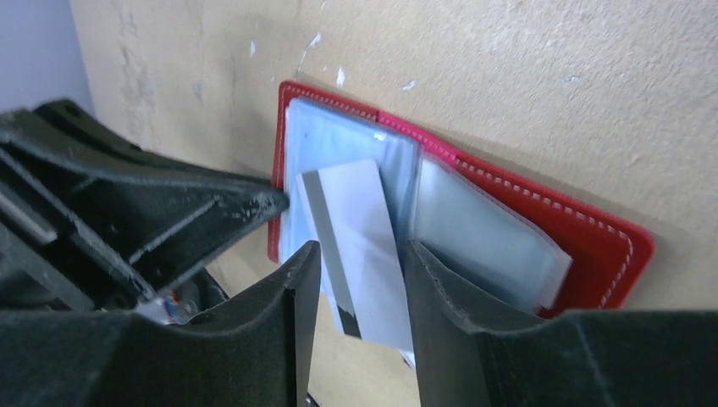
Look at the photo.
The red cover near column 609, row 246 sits 8.5 centimeters from the gripper's fingertips.
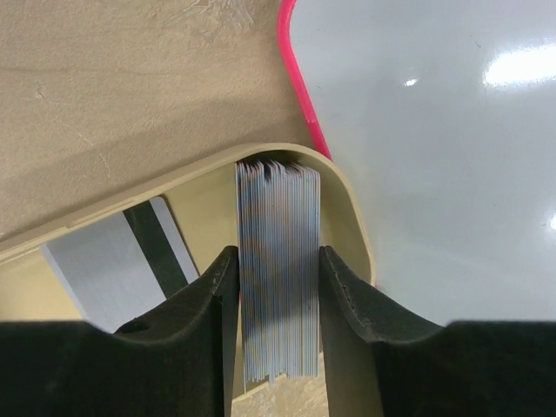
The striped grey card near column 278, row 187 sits 2.6 centimeters from the gripper's fingertips.
